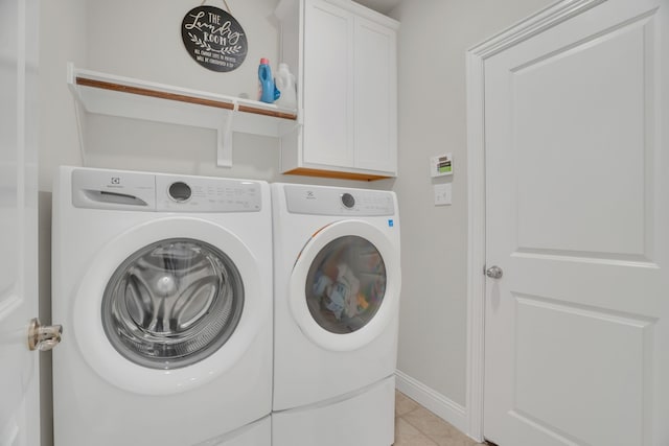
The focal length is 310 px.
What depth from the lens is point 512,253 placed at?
143cm

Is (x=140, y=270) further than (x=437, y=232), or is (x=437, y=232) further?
(x=437, y=232)

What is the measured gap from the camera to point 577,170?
3.98ft

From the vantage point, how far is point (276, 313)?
1110 mm

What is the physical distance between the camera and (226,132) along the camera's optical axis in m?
1.82

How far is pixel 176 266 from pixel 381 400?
1.02m

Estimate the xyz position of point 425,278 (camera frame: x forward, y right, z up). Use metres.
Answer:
(1.85, 0.54, -0.33)

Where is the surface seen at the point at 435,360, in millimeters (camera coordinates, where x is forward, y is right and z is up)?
(1769, 571, -781)

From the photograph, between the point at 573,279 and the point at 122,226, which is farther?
the point at 573,279

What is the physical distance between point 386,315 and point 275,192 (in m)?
0.70

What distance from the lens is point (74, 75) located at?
4.02ft

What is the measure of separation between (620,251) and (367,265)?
911mm

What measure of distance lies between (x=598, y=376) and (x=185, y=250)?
1.56 metres

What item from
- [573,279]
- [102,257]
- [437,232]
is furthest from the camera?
[437,232]

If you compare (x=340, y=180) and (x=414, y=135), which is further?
(x=340, y=180)

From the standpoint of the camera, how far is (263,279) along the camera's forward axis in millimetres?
1073

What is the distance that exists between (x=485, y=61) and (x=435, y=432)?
6.14ft

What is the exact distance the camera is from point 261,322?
1055 millimetres

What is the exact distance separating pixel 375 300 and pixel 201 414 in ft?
2.51

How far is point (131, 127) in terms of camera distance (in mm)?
1665

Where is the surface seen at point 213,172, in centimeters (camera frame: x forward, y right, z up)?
(186, -72, 30)

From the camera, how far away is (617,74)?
3.64 feet

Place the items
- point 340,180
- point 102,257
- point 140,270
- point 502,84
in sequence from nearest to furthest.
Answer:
1. point 102,257
2. point 140,270
3. point 502,84
4. point 340,180
